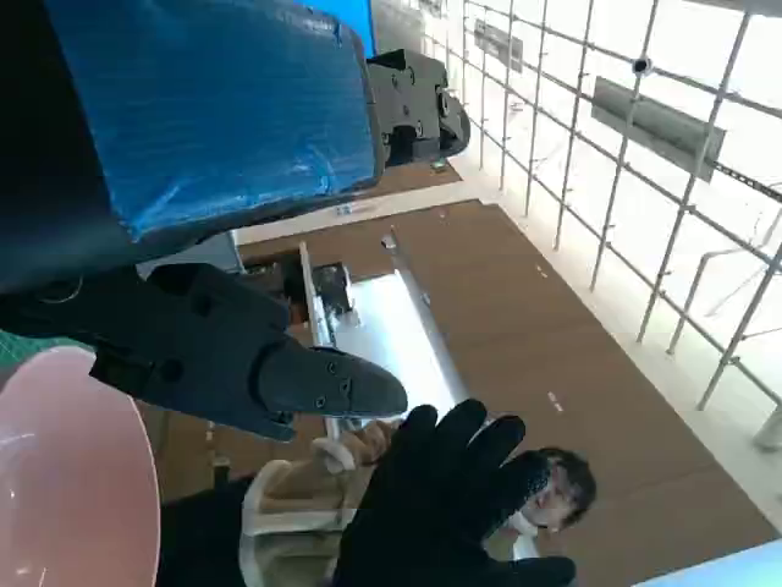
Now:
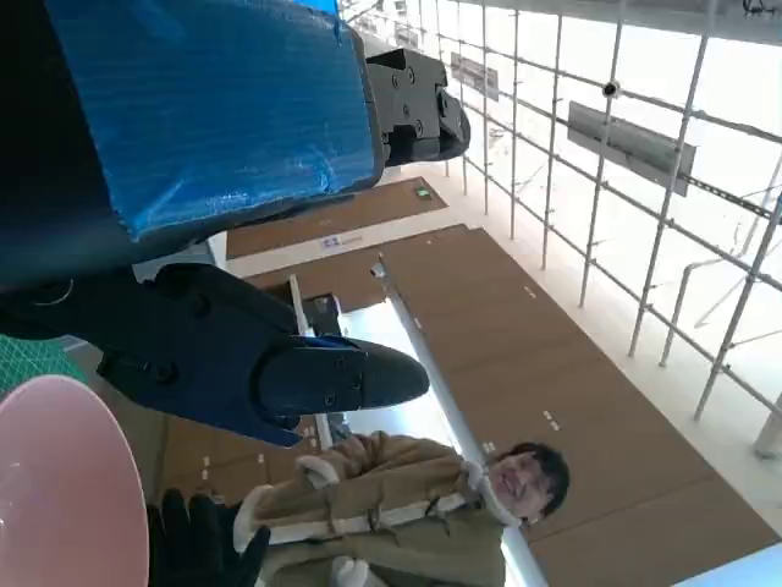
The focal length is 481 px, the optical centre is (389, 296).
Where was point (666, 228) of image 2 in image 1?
[687, 214]
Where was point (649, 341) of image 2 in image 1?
[658, 328]
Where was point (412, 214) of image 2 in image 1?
[425, 186]
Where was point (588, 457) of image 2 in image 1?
[589, 441]
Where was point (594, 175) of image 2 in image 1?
[616, 155]
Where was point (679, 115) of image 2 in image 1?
[712, 97]
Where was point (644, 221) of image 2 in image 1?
[664, 206]
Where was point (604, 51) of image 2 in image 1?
[637, 25]
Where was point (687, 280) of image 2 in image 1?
[703, 269]
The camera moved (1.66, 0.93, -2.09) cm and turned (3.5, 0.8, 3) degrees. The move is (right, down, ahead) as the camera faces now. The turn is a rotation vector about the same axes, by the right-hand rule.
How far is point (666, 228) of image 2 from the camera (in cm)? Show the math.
Match in image 1: (687, 214)
Lens distortion: small
Without the rotation = (687, 214) rotated by (-3.5, -0.8, -3) degrees = (671, 230)
Shift in x = 671 − 666 = 5 px, too small to triangulate
Estimated depth ≈ 285.5 cm
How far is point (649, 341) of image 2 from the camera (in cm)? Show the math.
Match in image 1: (658, 328)
Lens distortion: small
Without the rotation = (658, 328) rotated by (-3.5, -0.8, -3) degrees = (653, 343)
Shift in x = 653 − 649 = 4 px, too small to triangulate
Estimated depth ≈ 293.0 cm
